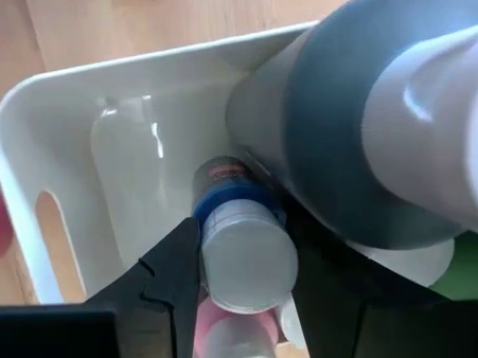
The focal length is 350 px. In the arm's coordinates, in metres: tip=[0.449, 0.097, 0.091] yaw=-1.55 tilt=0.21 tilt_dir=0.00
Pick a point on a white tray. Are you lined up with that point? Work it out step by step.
White tray: pixel (107, 127)
Spot straight below the gripper: (251, 234)
Offset right in the image ≈ -0.071 m
Offset up in the image ≈ 0.032 m
Image right, in the arm's axes = (cos(yaw), sin(yaw)) = (cos(-1.55), sin(-1.55)) = (0.021, -1.000)
Image up, in the arm's axes = (-sin(yaw), cos(yaw)) = (1.000, 0.021)
Move = offset right × image right + offset up × image up = -0.071 × (0.021, -1.000) + 0.032 × (1.000, 0.021) = (0.031, 0.072) m
Goal = tip + move = (0.449, 0.097) + (0.031, 0.072) = (0.480, 0.169) m
Distance to move = √(0.031² + 0.072²) = 0.078 m
Lined up (within 0.02 m)? 0.078 ≥ 0.02, so no
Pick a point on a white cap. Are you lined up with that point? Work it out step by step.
White cap: pixel (248, 252)
Spot straight below the gripper: (251, 234)
Offset right in the image ≈ -0.002 m
Offset up in the image ≈ 0.002 m
Image right, in the arm's axes = (cos(yaw), sin(yaw)) = (cos(-1.55), sin(-1.55)) = (0.021, -1.000)
Image up, in the arm's axes = (-sin(yaw), cos(yaw)) = (1.000, 0.021)
Move = offset right × image right + offset up × image up = -0.002 × (0.021, -1.000) + 0.002 × (1.000, 0.021) = (0.002, 0.002) m
Goal = tip + move = (0.449, 0.097) + (0.002, 0.002) = (0.451, 0.099) m
Distance to move = √(0.002² + 0.002²) = 0.003 m
Lined up (within 0.02 m)? 0.003 < 0.02, so yes
